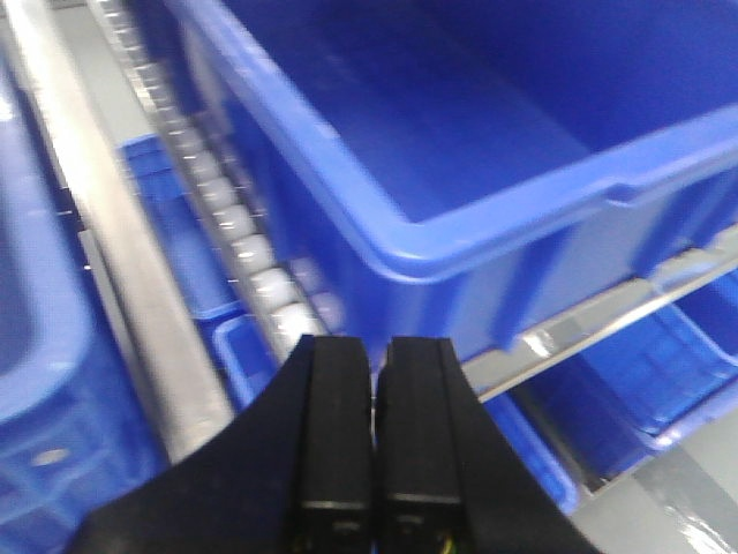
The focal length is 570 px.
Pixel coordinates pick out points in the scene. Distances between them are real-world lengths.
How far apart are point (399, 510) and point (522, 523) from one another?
0.052 feet

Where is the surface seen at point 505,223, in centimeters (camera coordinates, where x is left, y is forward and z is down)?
(-6.0, 22.9, -1.1)

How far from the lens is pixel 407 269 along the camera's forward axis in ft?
0.708

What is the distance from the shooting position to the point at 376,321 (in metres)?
0.290

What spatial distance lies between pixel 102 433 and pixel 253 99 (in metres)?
0.165

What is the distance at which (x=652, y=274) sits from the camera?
1.431ft

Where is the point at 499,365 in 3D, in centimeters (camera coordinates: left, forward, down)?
(-10.3, 40.5, 8.1)

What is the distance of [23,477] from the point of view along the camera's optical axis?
218 millimetres

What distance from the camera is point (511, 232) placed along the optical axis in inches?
9.07

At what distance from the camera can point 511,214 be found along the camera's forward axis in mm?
232

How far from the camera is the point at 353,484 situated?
7.8cm

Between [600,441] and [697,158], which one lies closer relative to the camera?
[697,158]

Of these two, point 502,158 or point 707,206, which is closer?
point 707,206

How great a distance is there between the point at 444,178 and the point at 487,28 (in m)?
0.208

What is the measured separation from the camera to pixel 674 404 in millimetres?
824

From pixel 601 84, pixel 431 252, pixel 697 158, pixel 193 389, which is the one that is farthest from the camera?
pixel 601 84

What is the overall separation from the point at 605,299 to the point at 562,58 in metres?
0.234

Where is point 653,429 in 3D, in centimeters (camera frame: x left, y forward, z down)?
(-43.7, 84.2, 26.2)

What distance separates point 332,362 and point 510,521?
0.045 meters

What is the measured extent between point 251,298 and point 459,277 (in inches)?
7.79

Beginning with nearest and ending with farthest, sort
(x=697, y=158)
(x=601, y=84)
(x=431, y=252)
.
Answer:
1. (x=431, y=252)
2. (x=697, y=158)
3. (x=601, y=84)

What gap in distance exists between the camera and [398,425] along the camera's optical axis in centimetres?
8.8

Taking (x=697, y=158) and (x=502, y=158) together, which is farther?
(x=502, y=158)
